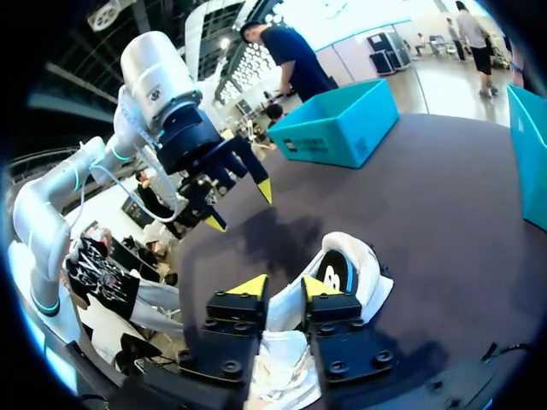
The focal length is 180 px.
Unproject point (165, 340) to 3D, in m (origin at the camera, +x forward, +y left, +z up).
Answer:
(1.427, 1.513, -1.642)

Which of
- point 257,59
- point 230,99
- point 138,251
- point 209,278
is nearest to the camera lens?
point 209,278

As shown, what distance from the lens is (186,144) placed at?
157mm

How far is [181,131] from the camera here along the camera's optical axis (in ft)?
0.50

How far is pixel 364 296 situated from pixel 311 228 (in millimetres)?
228

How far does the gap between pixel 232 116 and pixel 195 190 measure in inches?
267.26

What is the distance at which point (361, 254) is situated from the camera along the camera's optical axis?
163 mm

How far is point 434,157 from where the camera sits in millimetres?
282

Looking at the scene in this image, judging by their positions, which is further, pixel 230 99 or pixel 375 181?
pixel 230 99

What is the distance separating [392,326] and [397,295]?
45 millimetres

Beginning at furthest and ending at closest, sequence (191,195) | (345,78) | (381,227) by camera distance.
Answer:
(345,78) > (381,227) > (191,195)

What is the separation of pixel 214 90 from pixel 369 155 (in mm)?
7211

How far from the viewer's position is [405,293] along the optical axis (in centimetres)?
18.3

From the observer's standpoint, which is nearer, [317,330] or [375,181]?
[317,330]

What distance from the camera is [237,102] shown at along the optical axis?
5.70 m

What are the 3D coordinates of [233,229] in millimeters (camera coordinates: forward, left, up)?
(569, 169, -63)

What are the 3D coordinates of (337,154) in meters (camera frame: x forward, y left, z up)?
(0.432, -0.132, 0.143)

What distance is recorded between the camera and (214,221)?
0.871 ft

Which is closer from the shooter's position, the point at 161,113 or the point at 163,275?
the point at 161,113

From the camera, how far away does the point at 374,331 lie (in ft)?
0.57

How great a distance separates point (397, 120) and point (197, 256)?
845 mm

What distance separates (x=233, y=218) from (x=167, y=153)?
0.48 m

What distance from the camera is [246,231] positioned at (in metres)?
0.51
